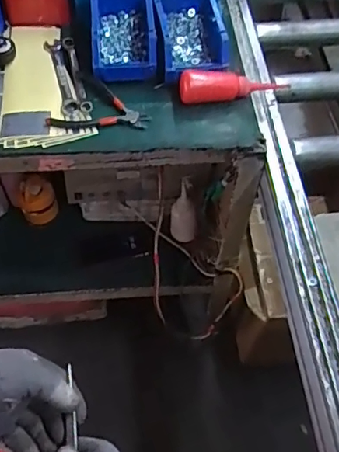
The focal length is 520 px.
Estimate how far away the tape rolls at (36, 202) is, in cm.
116.2
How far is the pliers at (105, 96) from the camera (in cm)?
80.8
